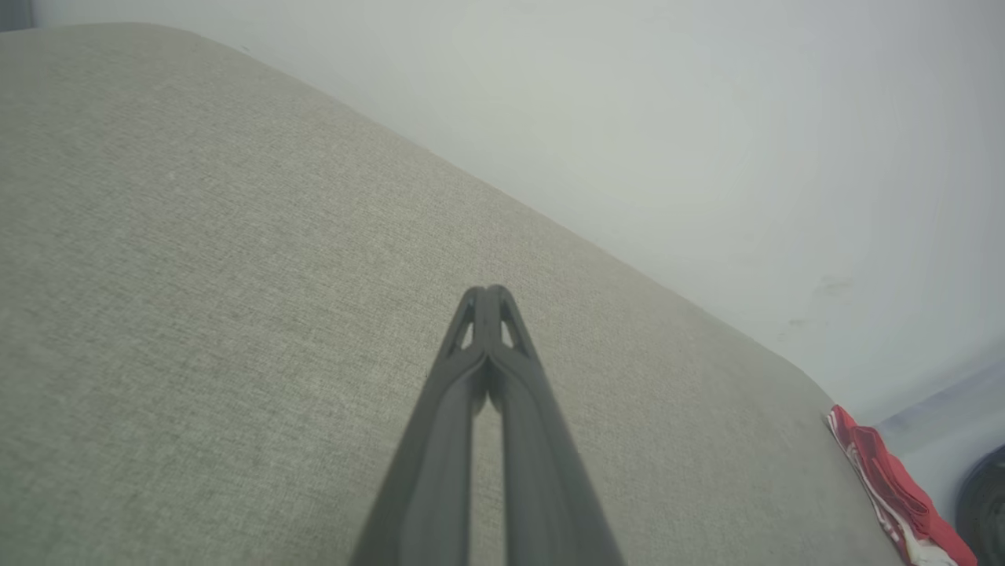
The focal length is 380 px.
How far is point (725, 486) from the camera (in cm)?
29.1
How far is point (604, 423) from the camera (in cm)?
26.9
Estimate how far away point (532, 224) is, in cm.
44.3
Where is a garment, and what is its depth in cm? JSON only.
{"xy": [894, 496], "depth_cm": 39.8}
